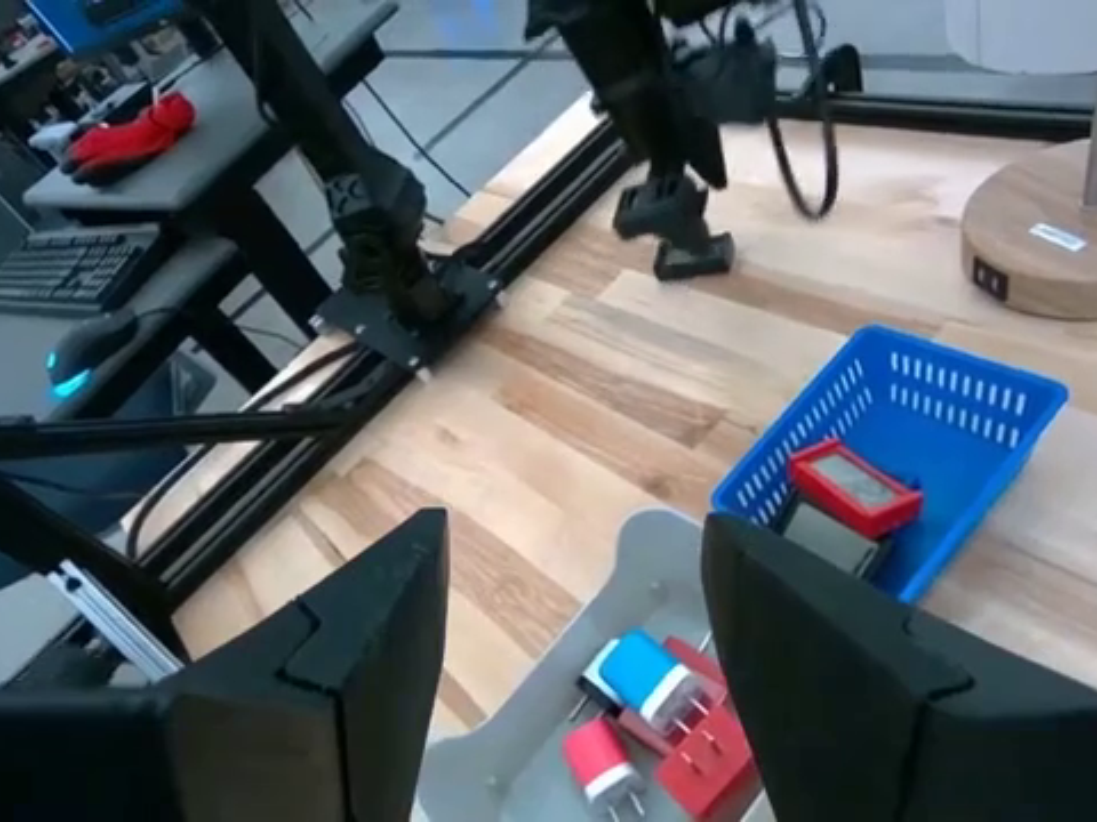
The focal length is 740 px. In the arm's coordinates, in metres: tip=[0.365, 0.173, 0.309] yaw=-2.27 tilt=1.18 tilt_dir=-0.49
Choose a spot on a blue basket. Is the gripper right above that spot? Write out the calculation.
Blue basket: at (935, 412)
Where the gripper would land: below the picture
Gap right in the picture ~ 0.119 m
Gap up in the picture ~ 0.247 m
Picture right, in the arm's axes = (cos(yaw), sin(yaw)) = (cos(-2.27), sin(-2.27)) = (-0.644, -0.765)
Picture up, in the arm's axes = (-sin(yaw), cos(yaw)) = (0.765, -0.644)
Move = gap right * picture right + gap up * picture up = 0.119 * (-0.644, -0.765) + 0.247 * (0.765, -0.644) = (0.112, -0.250) m
Goal = tip + move = (0.365, 0.173) + (0.112, -0.250) = (0.477, -0.077) m
Distance to move = sqrt(0.112**2 + (-0.250)**2) = 0.274 m
Lined up (within 0.02 m)? 0.274 >= 0.02, so no
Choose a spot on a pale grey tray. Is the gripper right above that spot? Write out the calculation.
Pale grey tray: at (494, 775)
Where the gripper would land: below the picture
Gap right in the picture ~ -0.168 m
Gap up in the picture ~ 0.077 m
Picture right, in the arm's axes = (cos(yaw), sin(yaw)) = (cos(-2.27), sin(-2.27)) = (-0.644, -0.765)
Picture up, in the arm's axes = (-sin(yaw), cos(yaw)) = (0.765, -0.644)
Move = gap right * picture right + gap up * picture up = -0.168 * (-0.644, -0.765) + 0.077 * (0.765, -0.644) = (0.167, 0.079) m
Goal = tip + move = (0.365, 0.173) + (0.167, 0.079) = (0.532, 0.252) m
Distance to move = sqrt(0.167**2 + 0.079**2) = 0.185 m
Lined up (within 0.02 m)? 0.185 >= 0.02, so no
